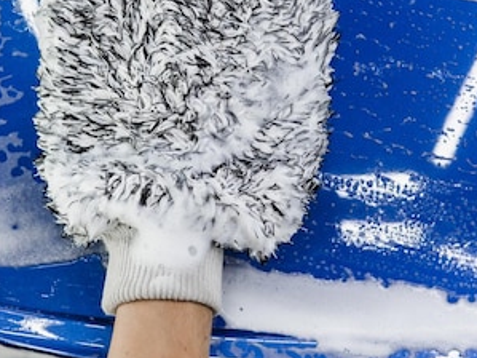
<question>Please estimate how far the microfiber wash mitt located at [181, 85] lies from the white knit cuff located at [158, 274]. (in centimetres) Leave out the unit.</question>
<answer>12.3</answer>
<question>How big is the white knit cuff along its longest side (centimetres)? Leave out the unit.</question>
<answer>7.4</answer>
